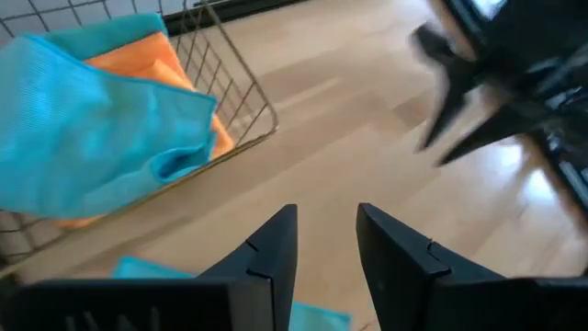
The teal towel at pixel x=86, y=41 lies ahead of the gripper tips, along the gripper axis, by 8.8 in.
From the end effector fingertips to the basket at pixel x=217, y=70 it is 14.5 in.
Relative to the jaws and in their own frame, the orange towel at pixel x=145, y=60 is 6.9 in to the left, 2.2 in up and 9.5 in forward.
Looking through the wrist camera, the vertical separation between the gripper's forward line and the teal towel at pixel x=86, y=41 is 2.9 in up.
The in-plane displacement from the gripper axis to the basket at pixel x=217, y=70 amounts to 4.9 in to the left and 1.7 in up.
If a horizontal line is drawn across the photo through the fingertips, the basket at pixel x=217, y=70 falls above it.
